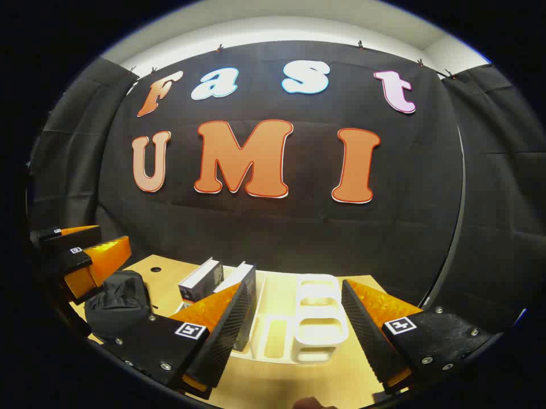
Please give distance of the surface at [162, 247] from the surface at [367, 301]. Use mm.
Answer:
918 millimetres
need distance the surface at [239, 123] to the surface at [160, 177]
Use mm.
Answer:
425 millimetres
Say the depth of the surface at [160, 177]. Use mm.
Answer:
675 millimetres
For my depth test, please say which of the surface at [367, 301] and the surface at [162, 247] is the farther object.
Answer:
the surface at [162, 247]
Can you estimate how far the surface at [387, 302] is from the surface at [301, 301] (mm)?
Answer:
272 millimetres
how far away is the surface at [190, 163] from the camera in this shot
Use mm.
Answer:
631 millimetres
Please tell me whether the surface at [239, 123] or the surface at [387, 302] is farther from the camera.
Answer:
the surface at [239, 123]
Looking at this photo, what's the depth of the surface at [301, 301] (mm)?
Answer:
315 millimetres
